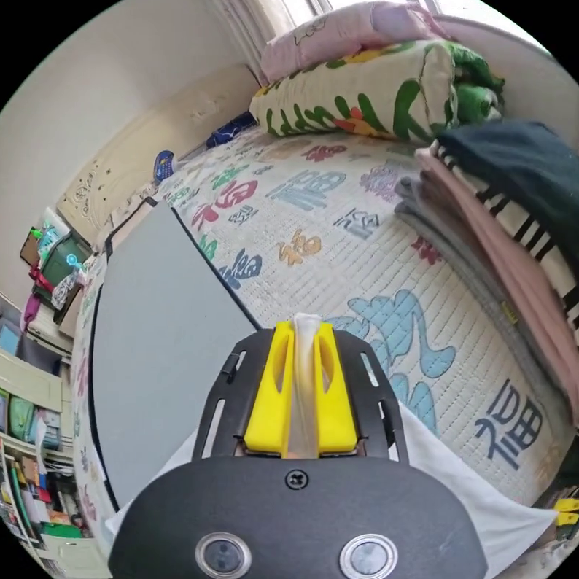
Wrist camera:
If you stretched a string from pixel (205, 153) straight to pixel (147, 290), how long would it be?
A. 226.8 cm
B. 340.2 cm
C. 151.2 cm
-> C.
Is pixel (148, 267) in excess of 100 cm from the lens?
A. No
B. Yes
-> A.
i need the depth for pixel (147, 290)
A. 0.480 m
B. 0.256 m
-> A.
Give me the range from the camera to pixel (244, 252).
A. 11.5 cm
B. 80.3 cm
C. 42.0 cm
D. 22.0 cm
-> C.
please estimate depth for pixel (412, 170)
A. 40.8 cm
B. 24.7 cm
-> A.
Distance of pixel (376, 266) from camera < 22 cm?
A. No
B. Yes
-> A.
